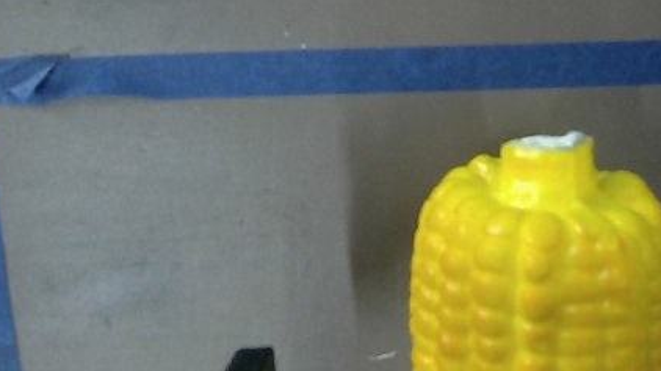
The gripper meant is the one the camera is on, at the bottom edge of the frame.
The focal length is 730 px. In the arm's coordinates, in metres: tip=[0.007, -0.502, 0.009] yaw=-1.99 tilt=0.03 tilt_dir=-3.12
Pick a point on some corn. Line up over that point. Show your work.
Corn: at (545, 280)
Spot straight below the gripper: (492, 361)
Gap right in the picture ≈ 0.006 m
Gap up in the picture ≈ 0.032 m
Picture right, in the arm's axes = (cos(yaw), sin(yaw)) = (cos(-1.99), sin(-1.99)) = (-0.407, -0.913)
Picture up, in the arm's axes = (-sin(yaw), cos(yaw)) = (0.913, -0.407)
Move = gap right × picture right + gap up × picture up = 0.006 × (-0.407, -0.913) + 0.032 × (0.913, -0.407) = (0.027, -0.019) m
Goal = tip + move = (0.007, -0.502) + (0.027, -0.019) = (0.034, -0.521) m
Length of the move = √(0.027² + (-0.019)²) = 0.033 m
Lined up to begin with (within 0.02 m)? 0.033 ≥ 0.02, so no
